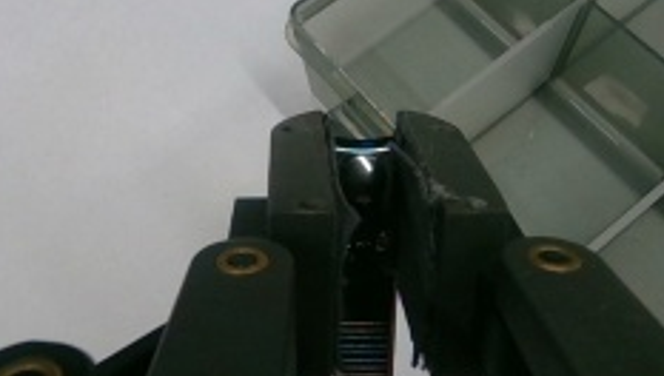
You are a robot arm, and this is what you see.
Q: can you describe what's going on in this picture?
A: a black gripper has a shiny, dark metallic object between its two worn-looking fingers. behind it there's a clear box split into compartments, sitting on a plain white surface.
Q: What's farther from the viewpoint: the thin dark metal strip at <363, 363> or the spot at <571, 203>? Tell me briefly.
A: My answer is the spot at <571, 203>.
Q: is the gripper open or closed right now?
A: it's closed around something, with a small gap between the fingers where the object sits.
Q: what's the real distance the thin dark metal strip at <363, 363> to the spot at <391, 95>
Report lengths in m. Roughly is fine. Tell me briefly.
A: I get 0.13 m.
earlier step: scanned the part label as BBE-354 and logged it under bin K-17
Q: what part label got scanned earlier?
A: the part label scanned was BBE-354.
Q: Please tell me the depth of the spot at <391, 95> as seen from the camera. Report lengths in m. Roughly is fine. Tell me briefly.
A: Maybe 0.20 m.
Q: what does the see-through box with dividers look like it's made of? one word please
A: plastic
